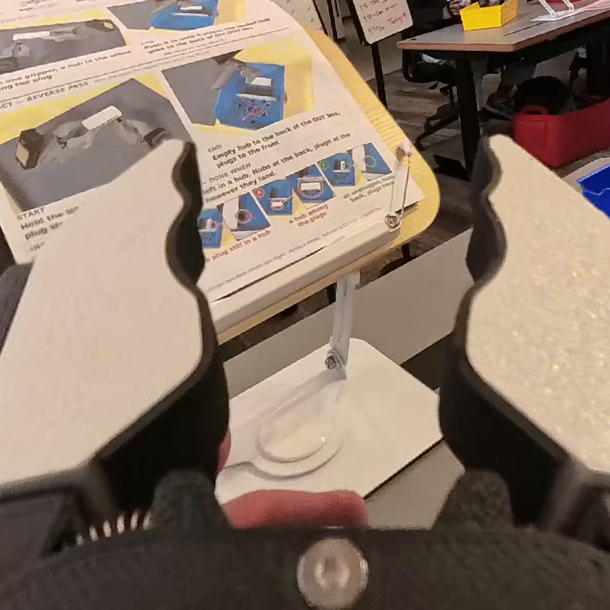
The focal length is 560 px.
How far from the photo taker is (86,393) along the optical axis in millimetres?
74

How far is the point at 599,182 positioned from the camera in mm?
570

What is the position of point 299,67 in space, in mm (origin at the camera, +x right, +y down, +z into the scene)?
(-4, -206, 449)

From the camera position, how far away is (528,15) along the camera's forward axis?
254.7 centimetres

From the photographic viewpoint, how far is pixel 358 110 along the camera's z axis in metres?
0.449

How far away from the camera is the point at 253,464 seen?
484 mm

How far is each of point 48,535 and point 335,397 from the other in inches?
18.38

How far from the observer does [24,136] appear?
1.240ft

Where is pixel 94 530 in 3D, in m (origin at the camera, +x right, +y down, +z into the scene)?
(-0.023, 0.024, 0.072)

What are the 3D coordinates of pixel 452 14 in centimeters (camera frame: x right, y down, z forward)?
(81.5, -159.3, 275.6)

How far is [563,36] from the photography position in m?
2.290

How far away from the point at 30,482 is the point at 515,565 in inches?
1.95

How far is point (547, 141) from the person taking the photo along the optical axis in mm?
2609

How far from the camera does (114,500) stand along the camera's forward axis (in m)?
0.072
